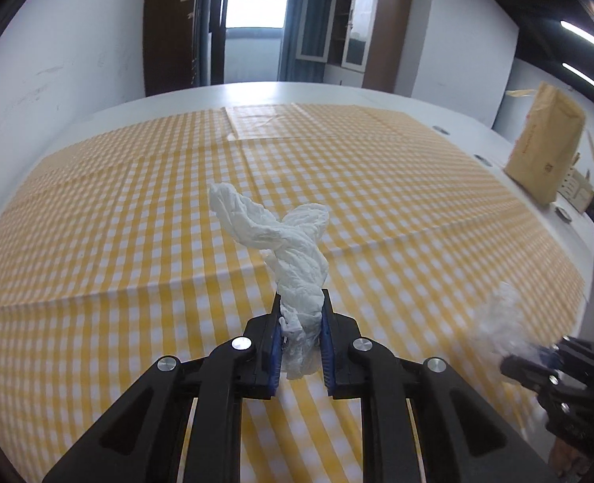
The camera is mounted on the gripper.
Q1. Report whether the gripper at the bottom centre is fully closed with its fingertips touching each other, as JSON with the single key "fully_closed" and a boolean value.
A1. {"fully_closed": false}

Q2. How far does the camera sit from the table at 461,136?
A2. 65.2 centimeters

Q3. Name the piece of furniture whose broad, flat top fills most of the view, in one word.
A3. Table

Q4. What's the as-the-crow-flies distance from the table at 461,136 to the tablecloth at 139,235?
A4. 93.1 centimeters

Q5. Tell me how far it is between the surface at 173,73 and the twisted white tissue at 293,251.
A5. 225.1 centimeters

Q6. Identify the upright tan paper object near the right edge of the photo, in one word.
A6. Bag

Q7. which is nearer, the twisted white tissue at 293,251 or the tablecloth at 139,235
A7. The twisted white tissue

